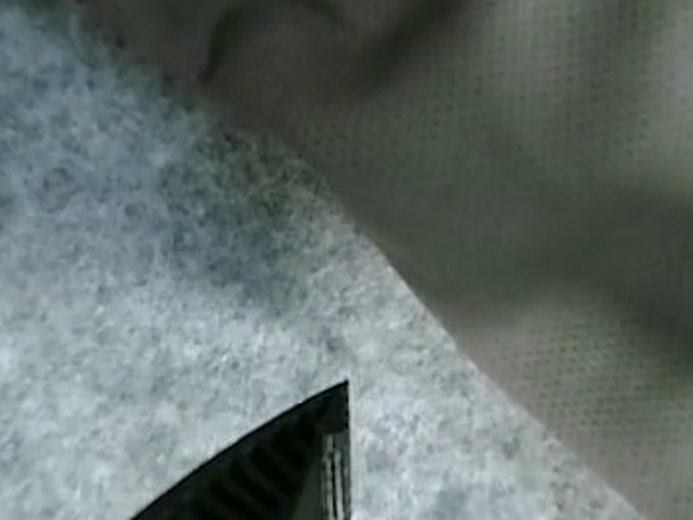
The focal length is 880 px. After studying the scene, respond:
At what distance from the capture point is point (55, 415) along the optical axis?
134mm

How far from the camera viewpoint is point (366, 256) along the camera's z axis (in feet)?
0.436

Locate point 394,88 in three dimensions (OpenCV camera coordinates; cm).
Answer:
(0.6, -2.3, 11.7)

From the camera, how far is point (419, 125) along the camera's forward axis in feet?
0.385

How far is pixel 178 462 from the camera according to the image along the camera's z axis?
13.5cm

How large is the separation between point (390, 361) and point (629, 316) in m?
0.036

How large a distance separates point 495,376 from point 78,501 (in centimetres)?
6.6

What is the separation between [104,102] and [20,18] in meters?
0.016

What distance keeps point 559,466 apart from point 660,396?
21 mm

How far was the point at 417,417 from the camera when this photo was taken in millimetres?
136

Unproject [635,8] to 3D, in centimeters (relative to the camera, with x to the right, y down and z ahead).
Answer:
(3.8, -3.3, 11.7)

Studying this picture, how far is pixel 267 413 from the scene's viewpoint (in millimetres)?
135

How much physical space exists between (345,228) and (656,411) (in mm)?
53

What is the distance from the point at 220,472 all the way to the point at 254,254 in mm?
36

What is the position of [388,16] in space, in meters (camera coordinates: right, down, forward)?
(0.006, -0.032, 0.117)

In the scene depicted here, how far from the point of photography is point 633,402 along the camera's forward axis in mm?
126

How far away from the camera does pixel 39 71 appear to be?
12.7cm

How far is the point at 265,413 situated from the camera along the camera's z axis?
0.442ft
